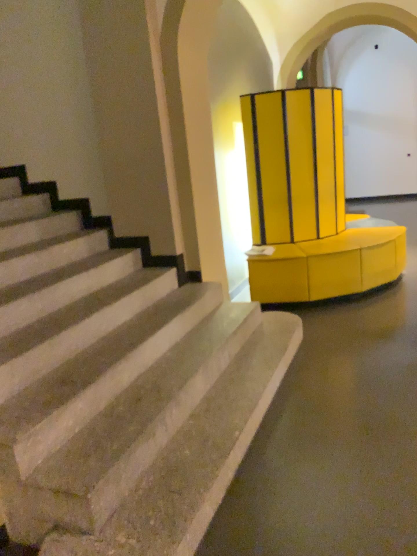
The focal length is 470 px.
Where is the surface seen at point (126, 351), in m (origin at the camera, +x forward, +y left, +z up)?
(2.52, 0.44, -0.43)

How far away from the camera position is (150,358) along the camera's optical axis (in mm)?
2586

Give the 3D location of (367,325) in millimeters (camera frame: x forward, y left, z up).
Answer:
(3662, -1250, -422)

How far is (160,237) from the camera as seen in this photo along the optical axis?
11.8 ft

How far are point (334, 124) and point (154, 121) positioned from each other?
2050mm

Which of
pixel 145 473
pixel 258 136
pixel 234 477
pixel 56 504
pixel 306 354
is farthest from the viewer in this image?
pixel 258 136

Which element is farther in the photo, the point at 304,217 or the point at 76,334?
the point at 304,217

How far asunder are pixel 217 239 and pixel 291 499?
2397 millimetres

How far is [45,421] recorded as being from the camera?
1865mm

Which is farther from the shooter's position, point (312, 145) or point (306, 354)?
point (312, 145)

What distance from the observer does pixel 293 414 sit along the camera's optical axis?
253 cm

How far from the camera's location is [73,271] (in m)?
3.25

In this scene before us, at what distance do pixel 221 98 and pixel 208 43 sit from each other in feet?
1.83

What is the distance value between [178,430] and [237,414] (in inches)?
12.1

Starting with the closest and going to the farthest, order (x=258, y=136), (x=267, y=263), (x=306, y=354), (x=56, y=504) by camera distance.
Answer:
(x=56, y=504)
(x=306, y=354)
(x=267, y=263)
(x=258, y=136)

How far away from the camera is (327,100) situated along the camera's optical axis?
4.48 m

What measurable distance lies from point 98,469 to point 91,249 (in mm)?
2067

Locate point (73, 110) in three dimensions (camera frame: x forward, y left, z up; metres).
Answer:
(3.72, 1.06, 1.28)

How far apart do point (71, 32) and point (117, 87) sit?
647 mm

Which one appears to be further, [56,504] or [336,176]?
[336,176]

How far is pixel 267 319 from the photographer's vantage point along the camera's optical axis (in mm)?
3609

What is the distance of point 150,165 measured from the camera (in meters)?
3.43

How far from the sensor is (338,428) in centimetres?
237
